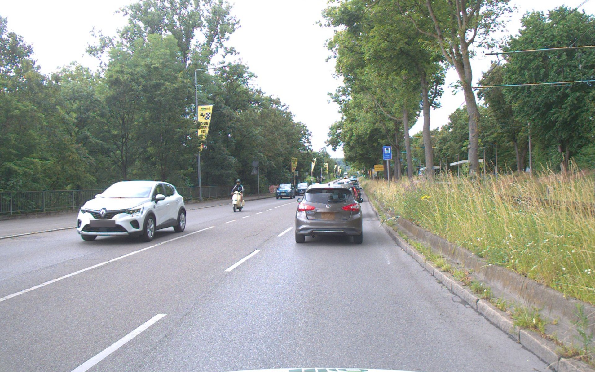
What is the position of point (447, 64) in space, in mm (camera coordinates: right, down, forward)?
(4165, -3231, 14334)

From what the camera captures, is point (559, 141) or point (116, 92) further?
point (559, 141)

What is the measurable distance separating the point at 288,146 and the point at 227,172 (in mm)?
27450

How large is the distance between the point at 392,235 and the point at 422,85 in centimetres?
987

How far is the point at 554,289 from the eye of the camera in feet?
17.4

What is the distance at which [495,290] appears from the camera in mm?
6429

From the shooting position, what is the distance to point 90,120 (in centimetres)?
3550

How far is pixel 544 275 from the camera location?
5695mm

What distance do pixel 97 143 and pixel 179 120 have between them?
7067 mm

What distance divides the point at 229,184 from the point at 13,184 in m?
28.8

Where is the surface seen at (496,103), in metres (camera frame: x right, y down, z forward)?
(19.69, -7.68, 50.67)

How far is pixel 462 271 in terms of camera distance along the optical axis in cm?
762

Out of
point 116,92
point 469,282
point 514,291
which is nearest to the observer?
point 514,291

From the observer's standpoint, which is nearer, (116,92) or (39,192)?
(39,192)

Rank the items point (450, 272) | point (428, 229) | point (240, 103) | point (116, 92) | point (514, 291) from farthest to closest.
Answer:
point (240, 103) → point (116, 92) → point (428, 229) → point (450, 272) → point (514, 291)

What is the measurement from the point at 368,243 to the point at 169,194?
588cm

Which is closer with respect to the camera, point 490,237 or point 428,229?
point 490,237

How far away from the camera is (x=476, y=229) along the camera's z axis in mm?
8320

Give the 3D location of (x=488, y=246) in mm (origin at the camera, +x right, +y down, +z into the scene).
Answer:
(2759, 898, 7422)

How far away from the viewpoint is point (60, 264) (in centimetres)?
932

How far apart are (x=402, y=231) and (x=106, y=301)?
8.76 meters

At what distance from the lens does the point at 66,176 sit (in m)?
28.2

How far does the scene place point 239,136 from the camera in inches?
2016
